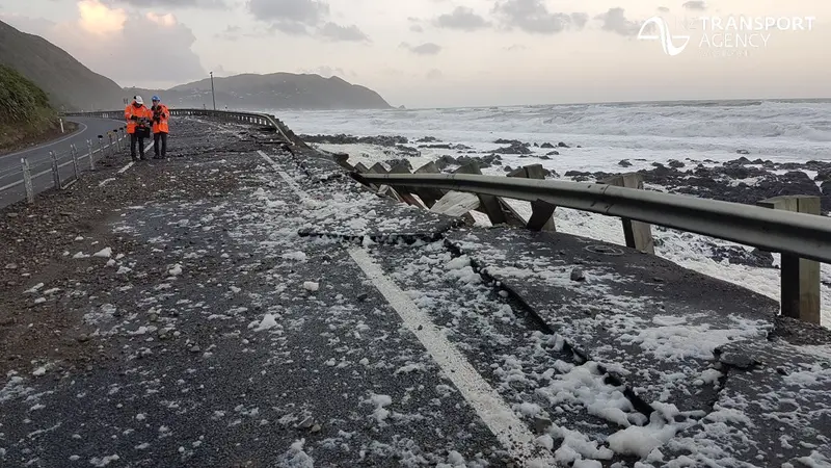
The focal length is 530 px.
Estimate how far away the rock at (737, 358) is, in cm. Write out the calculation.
Opposite edges: (717, 352), (757, 365)
Actual size ≈ 19.2 cm
Size in pixels = √((757 - 717)² + (365 - 352)²) = 42 px
Depth = focal length × actual size / size in pixels = 530 × 19.2 / 42 = 242.3 cm
